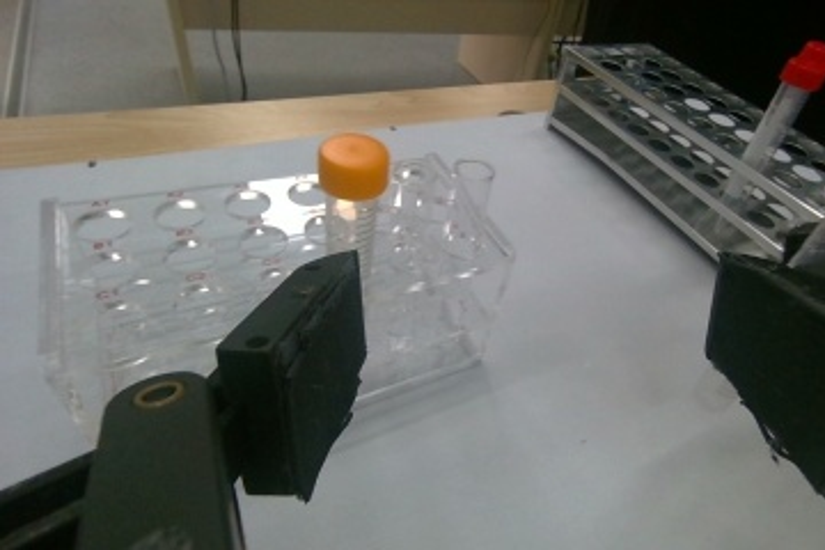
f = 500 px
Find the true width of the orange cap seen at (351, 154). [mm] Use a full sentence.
From the image, the width of the orange cap seen at (351, 154) is estimated at 19 millimetres.

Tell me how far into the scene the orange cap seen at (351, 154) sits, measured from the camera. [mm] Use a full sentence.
The orange cap seen at (351, 154) has a depth from the camera of 144 millimetres.

